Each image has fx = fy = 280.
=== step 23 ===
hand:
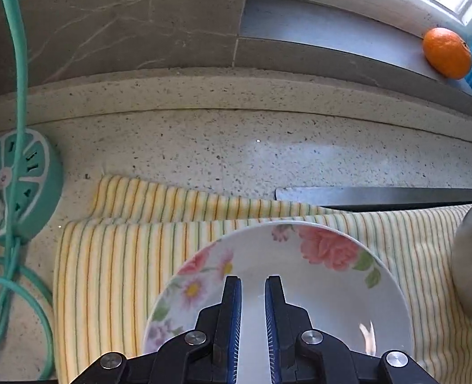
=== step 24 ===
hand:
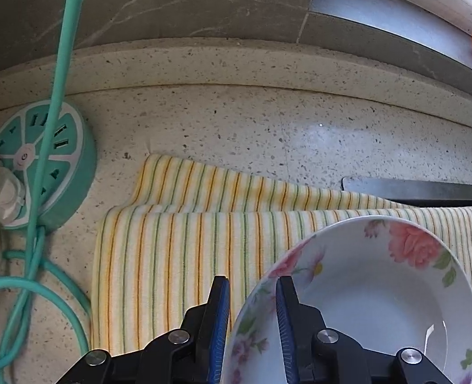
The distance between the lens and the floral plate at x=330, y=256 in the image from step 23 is 174 mm.
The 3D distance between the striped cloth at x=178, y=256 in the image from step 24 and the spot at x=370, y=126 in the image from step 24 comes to 223 mm.
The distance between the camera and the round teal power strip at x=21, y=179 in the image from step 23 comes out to 196 mm.
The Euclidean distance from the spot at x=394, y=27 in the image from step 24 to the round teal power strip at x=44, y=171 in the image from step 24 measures 310 mm.
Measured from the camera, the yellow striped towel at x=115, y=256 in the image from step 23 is 179 mm away.
